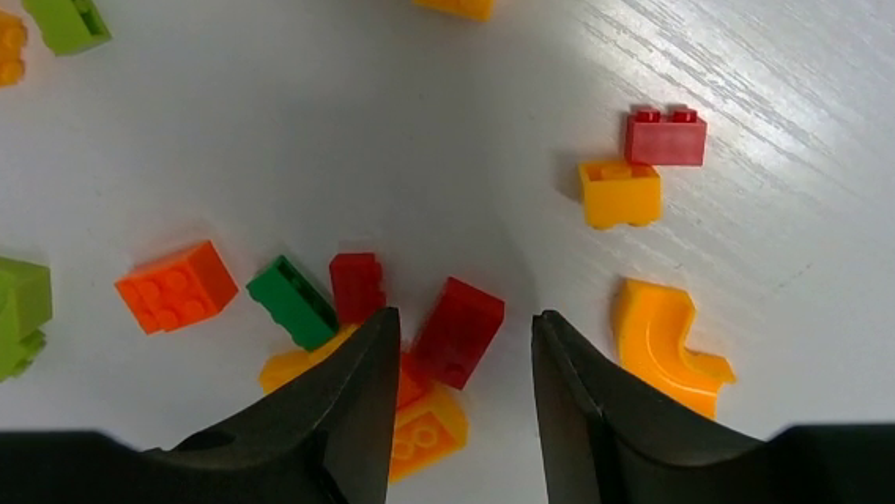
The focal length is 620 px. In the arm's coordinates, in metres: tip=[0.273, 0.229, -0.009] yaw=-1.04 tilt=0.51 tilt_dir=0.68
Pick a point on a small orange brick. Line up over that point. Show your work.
Small orange brick: pixel (178, 290)
Going straight down, the gripper lands at: (466, 311)
Error right in the picture: about -0.069 m
Error up in the picture: about 0.008 m
Picture right, in the arm's axes = (cos(yaw), sin(yaw)) = (cos(-1.04), sin(-1.04)) = (0.506, -0.862)
Picture up, in the arm's axes = (-sin(yaw), cos(yaw)) = (0.862, 0.506)
Move = error right * picture right + error up * picture up = -0.069 * (0.506, -0.862) + 0.008 * (0.862, 0.506) = (-0.028, 0.064) m
Target = tip + move = (0.273, 0.229) + (-0.028, 0.064) = (0.245, 0.293) m
Length of the move = sqrt((-0.028)^2 + 0.064^2) = 0.070 m
Lined up before the move (within 0.02 m)? 0.070 >= 0.02, so no
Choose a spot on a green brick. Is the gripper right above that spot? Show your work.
Green brick: pixel (57, 2)
Going straight down, the gripper lands at: (466, 311)
Error right in the picture: about -0.087 m
Error up in the picture: about 0.072 m
Picture right, in the arm's axes = (cos(yaw), sin(yaw)) = (cos(-1.04), sin(-1.04)) = (0.506, -0.862)
Picture up, in the arm's axes = (-sin(yaw), cos(yaw)) = (0.862, 0.506)
Move = error right * picture right + error up * picture up = -0.087 * (0.506, -0.862) + 0.072 * (0.862, 0.506) = (0.018, 0.111) m
Target = tip + move = (0.273, 0.229) + (0.018, 0.111) = (0.291, 0.340) m
Length of the move = sqrt(0.018^2 + 0.111^2) = 0.112 m
Lined up (within 0.02 m)? 0.112 >= 0.02, so no
